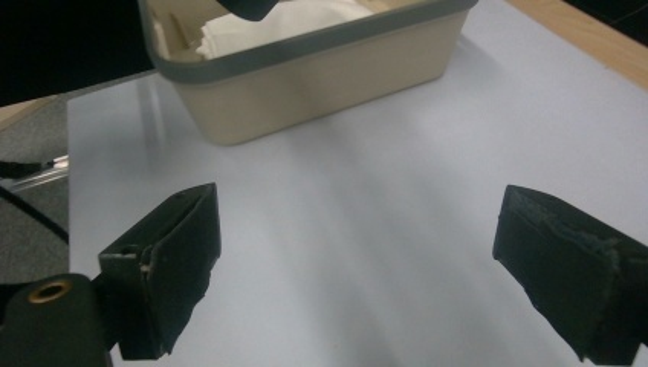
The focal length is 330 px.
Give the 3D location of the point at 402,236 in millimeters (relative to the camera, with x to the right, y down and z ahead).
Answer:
(55, 37, 233)

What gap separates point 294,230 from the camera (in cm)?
23.9

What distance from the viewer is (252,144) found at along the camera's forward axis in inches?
11.32

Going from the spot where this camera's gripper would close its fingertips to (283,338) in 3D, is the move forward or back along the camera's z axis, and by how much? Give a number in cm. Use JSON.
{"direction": "forward", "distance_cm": 8.6}

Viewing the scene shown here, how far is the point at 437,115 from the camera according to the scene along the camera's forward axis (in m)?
0.298

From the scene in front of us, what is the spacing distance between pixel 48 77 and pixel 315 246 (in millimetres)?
1265

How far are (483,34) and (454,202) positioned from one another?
0.755 ft

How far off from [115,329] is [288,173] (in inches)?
8.18

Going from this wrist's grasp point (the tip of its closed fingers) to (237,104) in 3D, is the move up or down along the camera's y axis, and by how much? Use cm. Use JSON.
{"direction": "up", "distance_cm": 6.5}

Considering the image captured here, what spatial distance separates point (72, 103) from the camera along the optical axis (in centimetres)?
33.2

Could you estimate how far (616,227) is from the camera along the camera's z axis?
0.229m

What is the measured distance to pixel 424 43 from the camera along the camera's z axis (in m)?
0.275

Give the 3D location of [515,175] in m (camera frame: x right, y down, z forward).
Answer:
(0.150, -0.006, 0.258)

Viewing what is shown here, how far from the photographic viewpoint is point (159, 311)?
0.064 metres

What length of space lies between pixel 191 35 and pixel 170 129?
13.5 cm

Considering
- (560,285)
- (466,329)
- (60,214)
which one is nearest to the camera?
(560,285)

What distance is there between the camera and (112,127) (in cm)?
30.8

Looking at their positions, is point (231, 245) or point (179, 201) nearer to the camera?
point (179, 201)

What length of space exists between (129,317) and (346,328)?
15.9cm

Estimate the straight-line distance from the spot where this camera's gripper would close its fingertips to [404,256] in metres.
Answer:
0.129

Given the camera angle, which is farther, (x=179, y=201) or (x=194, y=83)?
(x=194, y=83)

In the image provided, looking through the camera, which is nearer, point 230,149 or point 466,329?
point 466,329

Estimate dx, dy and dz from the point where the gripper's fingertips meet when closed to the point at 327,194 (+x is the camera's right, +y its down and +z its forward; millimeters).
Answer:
(-6, 3, 142)

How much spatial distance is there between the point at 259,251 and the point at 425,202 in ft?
0.415

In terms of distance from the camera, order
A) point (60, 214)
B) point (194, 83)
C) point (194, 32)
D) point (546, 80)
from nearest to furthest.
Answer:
point (194, 83) < point (546, 80) < point (194, 32) < point (60, 214)

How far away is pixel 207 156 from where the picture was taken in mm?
282

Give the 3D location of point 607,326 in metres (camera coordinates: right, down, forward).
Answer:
(0.053, 0.027, 0.062)
